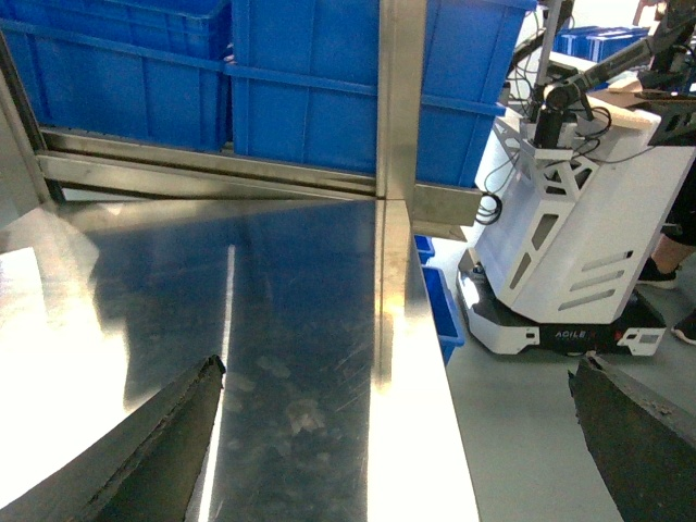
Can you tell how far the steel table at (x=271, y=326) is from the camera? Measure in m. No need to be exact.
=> 0.45
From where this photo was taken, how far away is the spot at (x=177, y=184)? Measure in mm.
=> 749
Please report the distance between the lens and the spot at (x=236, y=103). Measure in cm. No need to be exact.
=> 76
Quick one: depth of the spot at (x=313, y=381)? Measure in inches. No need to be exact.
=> 15
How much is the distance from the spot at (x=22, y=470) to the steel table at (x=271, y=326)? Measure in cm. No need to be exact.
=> 22
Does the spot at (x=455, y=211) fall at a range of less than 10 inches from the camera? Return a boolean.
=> False
